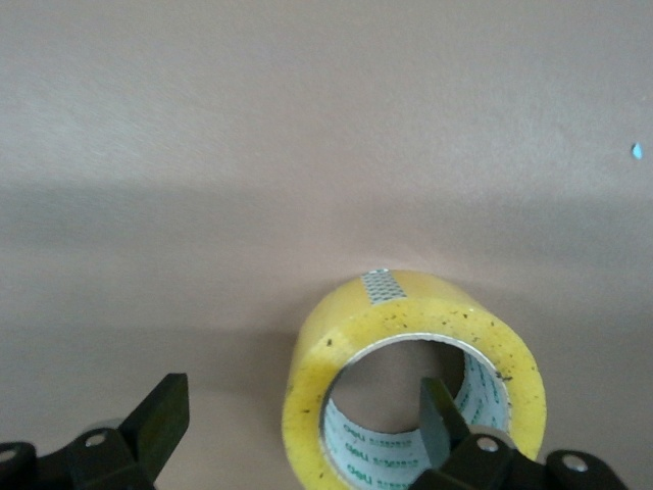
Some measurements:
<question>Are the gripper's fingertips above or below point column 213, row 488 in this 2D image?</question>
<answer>above</answer>
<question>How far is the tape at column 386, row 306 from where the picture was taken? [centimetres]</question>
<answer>14.8 centimetres</answer>
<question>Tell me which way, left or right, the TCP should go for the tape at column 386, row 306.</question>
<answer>right</answer>
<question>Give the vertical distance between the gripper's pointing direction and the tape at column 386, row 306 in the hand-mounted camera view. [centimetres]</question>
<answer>4.2 centimetres up</answer>
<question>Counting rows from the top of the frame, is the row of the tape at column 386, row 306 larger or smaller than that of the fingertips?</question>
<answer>smaller</answer>
